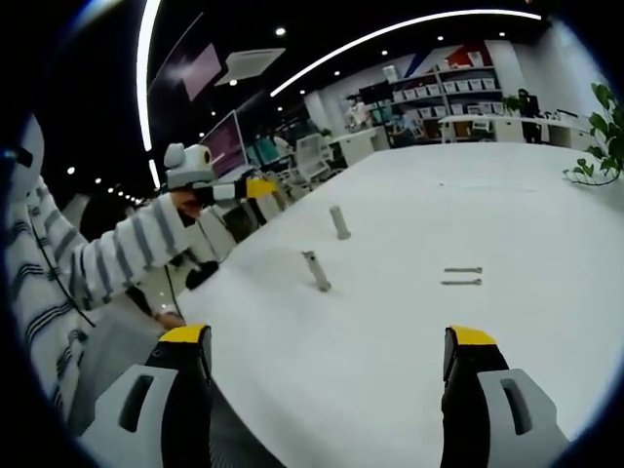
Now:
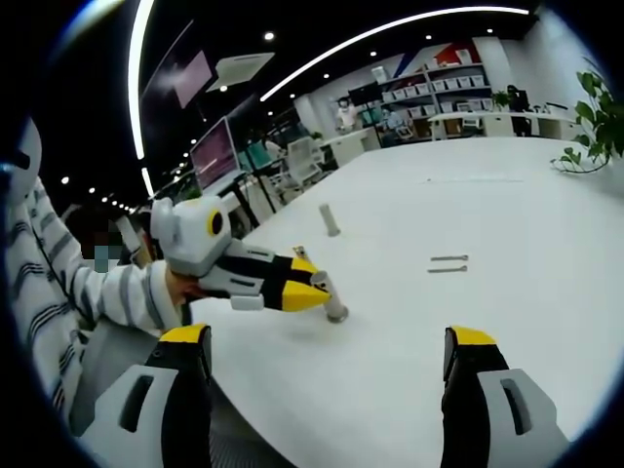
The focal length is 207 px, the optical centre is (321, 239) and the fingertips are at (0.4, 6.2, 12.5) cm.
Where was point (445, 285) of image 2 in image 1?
[459, 297]
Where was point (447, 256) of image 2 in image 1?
[460, 268]
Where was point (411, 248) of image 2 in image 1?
[424, 256]
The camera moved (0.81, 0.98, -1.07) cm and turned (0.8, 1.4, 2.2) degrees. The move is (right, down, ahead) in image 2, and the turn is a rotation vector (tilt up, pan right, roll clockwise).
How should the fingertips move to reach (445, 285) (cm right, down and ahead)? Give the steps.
In image 1: (459, 297)
Lens distortion: too large to triangulate
Depth by eye ≈ 20.5 cm
Right of the camera ≈ 14.4 cm
Down from the camera ≈ 5.4 cm
Offset = (right, down, depth) - fingertips = (14.4, 5.4, 20.5) - (0.4, 6.2, 12.5) = (14.0, -0.8, 8.0) cm
Between the fingers? no
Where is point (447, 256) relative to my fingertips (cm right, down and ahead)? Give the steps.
In image 1: (460, 268)
Lens distortion: too large to triangulate
Depth by eye ≈ 23.9 cm
Right of the camera ≈ 16.6 cm
Down from the camera ≈ 2.4 cm
Offset = (right, down, depth) - fingertips = (16.6, 2.4, 23.9) - (0.4, 6.2, 12.5) = (16.2, -3.8, 11.4) cm
Between the fingers? no
